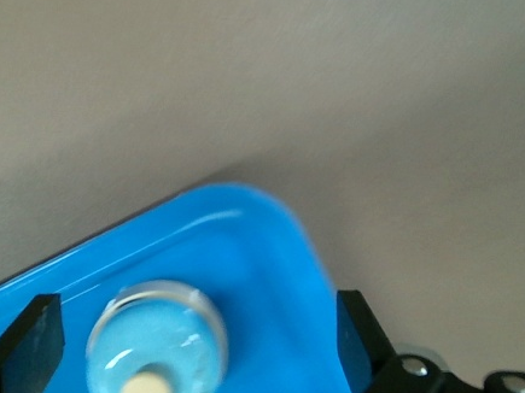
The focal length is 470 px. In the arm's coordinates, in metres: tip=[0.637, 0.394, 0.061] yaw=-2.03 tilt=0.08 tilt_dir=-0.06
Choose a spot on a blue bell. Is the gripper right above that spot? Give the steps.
Blue bell: pixel (157, 361)
Where the gripper would land: (210, 246)
Error right in the picture ≈ -0.020 m
Error up in the picture ≈ -0.037 m
Picture right, in the arm's axes = (cos(yaw), sin(yaw)) = (cos(-2.03), sin(-2.03)) = (-0.443, -0.896)
Picture up, in the arm's axes = (-sin(yaw), cos(yaw)) = (0.896, -0.443)
Move = error right × picture right + error up × picture up = -0.020 × (-0.443, -0.896) + (-0.037) × (0.896, -0.443) = (-0.024, 0.034) m
Goal = tip + move = (0.637, 0.394) + (-0.024, 0.034) = (0.613, 0.428) m
Length of the move = √((-0.024)² + 0.034²) = 0.042 m
Lined up (within 0.02 m)? 0.042 ≥ 0.02, so no
